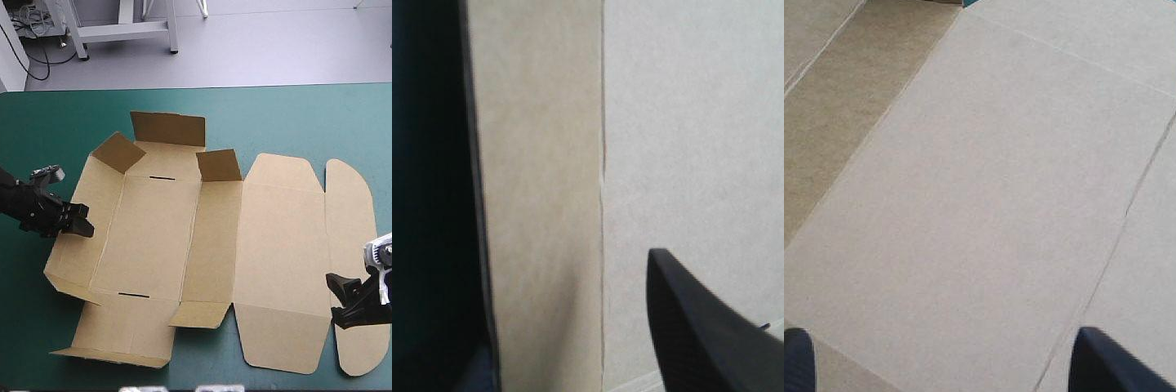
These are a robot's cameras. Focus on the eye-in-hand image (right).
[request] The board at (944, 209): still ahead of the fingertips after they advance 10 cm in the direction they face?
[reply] yes
